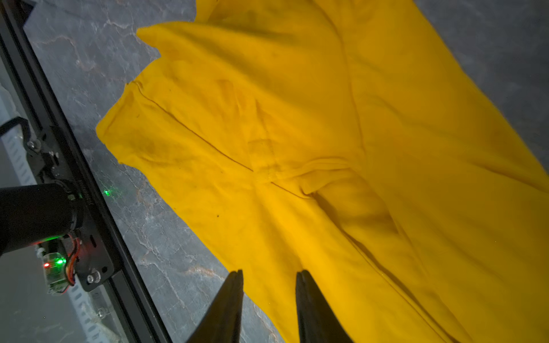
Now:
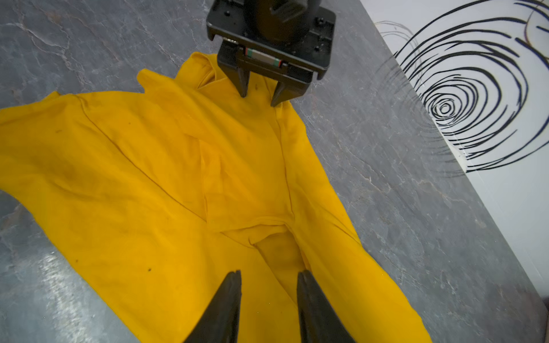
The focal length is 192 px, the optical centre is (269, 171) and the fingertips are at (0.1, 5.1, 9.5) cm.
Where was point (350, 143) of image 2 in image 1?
out of view
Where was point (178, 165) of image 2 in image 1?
[217, 118]
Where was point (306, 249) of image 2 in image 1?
[387, 199]
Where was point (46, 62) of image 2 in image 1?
[127, 45]
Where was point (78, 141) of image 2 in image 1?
[150, 119]
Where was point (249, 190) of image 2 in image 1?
[296, 127]
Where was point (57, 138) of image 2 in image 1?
[139, 121]
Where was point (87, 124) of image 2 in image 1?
[148, 103]
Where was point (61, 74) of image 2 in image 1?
[137, 51]
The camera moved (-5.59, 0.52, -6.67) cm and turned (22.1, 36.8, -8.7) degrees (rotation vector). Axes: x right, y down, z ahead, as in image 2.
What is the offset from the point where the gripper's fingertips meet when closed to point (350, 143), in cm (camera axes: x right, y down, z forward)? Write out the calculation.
Same point in image 1: out of view, so can't triangulate
Estimated depth ≈ 30.3 cm
Right of the camera ≈ 12.8 cm
Down from the camera ≈ -4.1 cm
Offset = (right, down, depth) − fingertips = (12.8, -4.1, 30.3) − (0.1, 5.1, 9.5) = (12.7, -9.2, 20.8) cm
Is that point where the fingertips would close? no
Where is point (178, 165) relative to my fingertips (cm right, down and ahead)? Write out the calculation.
Same point in image 1: (217, 118)
Lens distortion: small
Corrected for the turn = (217, 118) rotated by (-22.1, -36.8, 8.7) degrees = (42, 165)
Disparity in x = 42 − 178 = -136 px
Pixels from centre = 42 − 269 = -227 px
Depth = (focal length × move right − pixels from centre × move ahead) / disparity = (192 × (-5.59) − (-227) × (-6.67)) / (-136) = (-1073.28 − 1514.09) / (-136) = -2587.37 / (-136) = 19.0 cm
Right of the camera = (x − centre x) × depth / focal length = (178 − 269) × 19.0 / 192 = -9.0 cm
Down from the camera = (y − centre y) × depth / focal length = (165 − 171) × 19.0 / 192 = -0.6 cm
Offset = (right, down, depth) − fingertips = (-9.0, -0.6, 19.0) − (0.1, 5.1, 9.5) = (-9.1, -5.7, 9.5) cm
Is that point where the fingertips would close? no
